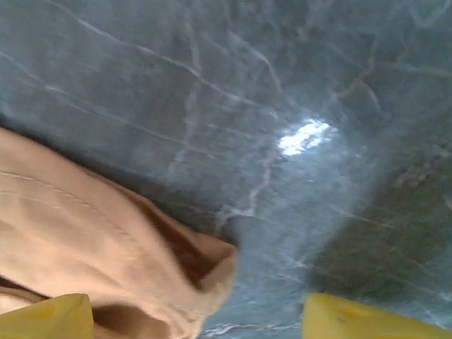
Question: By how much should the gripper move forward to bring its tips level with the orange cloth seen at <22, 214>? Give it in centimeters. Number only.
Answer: 2.2

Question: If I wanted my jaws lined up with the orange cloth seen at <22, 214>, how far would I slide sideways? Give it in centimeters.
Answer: left by 4.9

